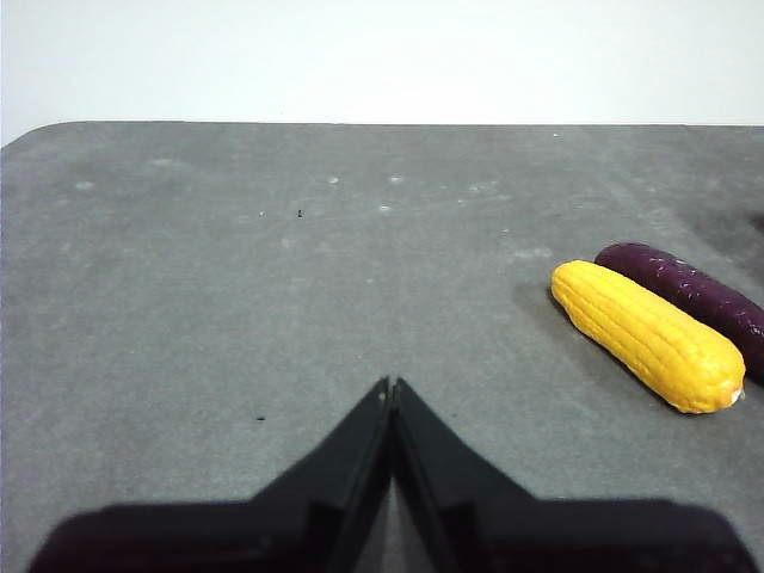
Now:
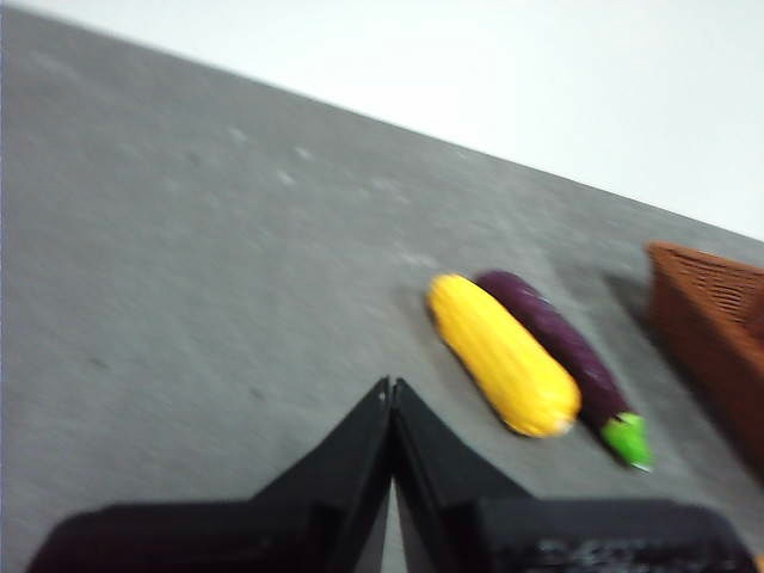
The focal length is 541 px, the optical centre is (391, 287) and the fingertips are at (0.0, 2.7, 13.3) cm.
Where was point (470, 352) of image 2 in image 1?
[611, 337]
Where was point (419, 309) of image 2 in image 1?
[546, 304]
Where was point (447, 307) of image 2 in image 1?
[571, 295]
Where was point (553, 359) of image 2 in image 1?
[703, 325]
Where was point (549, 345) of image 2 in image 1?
[697, 310]
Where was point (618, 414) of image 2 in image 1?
out of view
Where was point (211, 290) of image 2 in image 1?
[336, 329]
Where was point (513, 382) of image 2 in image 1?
[665, 359]
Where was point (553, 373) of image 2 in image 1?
[706, 339]
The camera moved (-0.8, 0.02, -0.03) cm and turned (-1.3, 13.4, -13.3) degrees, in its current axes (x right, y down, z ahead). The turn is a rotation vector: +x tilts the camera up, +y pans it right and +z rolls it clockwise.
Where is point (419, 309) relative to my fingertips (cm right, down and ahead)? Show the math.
In image 1: (546, 304)
Lens distortion: small, but the parallax is too slight for a reliable depth
Depth ≈ 38.3 cm
Right of the camera = (x - centre x) × depth / focal length = (419 - 391) × 38.3 / 541 = 2.0 cm
Down from the camera = (y - centre y) × depth / focal length = (309 - 287) × 38.3 / 541 = 1.6 cm
From the fingertips = (right, down, depth) - fingertips = (2.0, 1.6, 38.3) - (0.0, 2.7, 13.3) = (2.0, -1.1, 25.0) cm
Between the fingers? no
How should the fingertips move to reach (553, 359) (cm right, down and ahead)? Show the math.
In image 1: (703, 325)
Lens distortion: small, but the parallax is too slight for a reliable depth
Depth ≈ 32.8 cm
Right of the camera = (x - centre x) × depth / focal length = (553 - 391) × 32.8 / 541 = 9.8 cm
Down from the camera = (y - centre y) × depth / focal length = (359 - 287) × 32.8 / 541 = 4.4 cm
From the fingertips = (right, down, depth) - fingertips = (9.8, 4.4, 32.8) - (0.0, 2.7, 13.3) = (9.8, 1.7, 19.5) cm
Between the fingers? no
